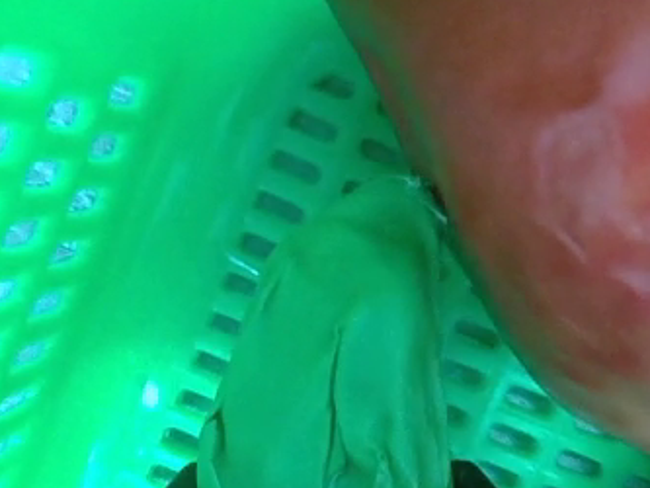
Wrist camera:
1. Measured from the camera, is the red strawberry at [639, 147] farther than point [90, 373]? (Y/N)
N
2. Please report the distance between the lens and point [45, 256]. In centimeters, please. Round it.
9 cm
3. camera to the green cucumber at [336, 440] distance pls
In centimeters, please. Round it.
8 cm
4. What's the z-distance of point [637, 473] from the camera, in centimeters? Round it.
12 cm
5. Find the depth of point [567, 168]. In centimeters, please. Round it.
6 cm
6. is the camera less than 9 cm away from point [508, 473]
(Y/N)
N
